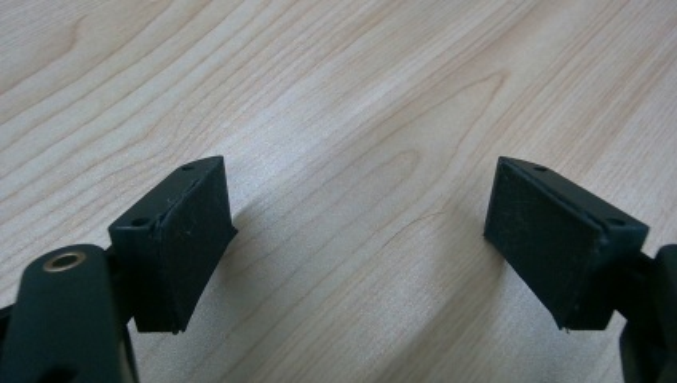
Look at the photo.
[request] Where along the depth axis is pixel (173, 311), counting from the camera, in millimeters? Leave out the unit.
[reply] 68
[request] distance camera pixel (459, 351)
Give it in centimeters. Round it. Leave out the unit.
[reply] 9
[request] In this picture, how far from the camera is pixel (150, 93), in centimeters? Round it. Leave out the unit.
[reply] 12
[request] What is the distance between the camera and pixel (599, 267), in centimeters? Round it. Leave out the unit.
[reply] 6
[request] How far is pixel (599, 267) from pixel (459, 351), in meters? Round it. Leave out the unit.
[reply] 0.04
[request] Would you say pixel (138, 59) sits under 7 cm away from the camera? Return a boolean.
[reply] false
